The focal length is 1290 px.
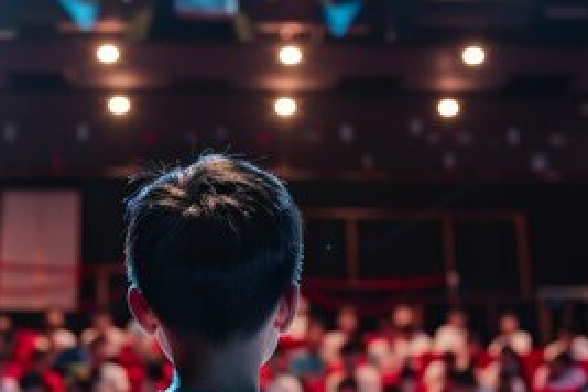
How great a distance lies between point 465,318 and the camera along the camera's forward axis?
1342cm

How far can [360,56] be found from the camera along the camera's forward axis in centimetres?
1266

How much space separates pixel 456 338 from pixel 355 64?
2890 mm

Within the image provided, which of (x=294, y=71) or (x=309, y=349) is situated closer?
(x=309, y=349)

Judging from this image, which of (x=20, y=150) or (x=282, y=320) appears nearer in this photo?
(x=282, y=320)

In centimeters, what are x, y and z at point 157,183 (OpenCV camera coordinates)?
(-14, -1, 132)

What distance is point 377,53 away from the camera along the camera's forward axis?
12.6 metres

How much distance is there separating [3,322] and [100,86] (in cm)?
294

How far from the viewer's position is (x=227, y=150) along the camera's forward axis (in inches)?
65.4

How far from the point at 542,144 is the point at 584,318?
1824 millimetres

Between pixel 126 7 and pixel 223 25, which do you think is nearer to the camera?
pixel 223 25

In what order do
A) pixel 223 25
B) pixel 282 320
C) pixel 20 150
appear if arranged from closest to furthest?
pixel 282 320
pixel 223 25
pixel 20 150

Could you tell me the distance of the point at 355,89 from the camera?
1328 cm

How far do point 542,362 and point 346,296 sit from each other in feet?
9.40

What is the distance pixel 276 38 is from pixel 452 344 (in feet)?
10.6

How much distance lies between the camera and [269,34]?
467 inches

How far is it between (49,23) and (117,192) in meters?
2.74

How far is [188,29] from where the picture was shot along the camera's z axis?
9585mm

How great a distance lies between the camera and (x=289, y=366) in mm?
10615

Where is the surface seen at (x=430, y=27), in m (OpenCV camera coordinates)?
(1.22, -1.52, 11.84)

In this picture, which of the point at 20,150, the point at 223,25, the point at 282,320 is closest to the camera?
the point at 282,320

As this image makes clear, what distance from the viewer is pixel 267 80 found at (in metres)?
13.0

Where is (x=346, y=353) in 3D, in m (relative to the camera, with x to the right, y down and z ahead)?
(0.41, 1.24, 10.17)
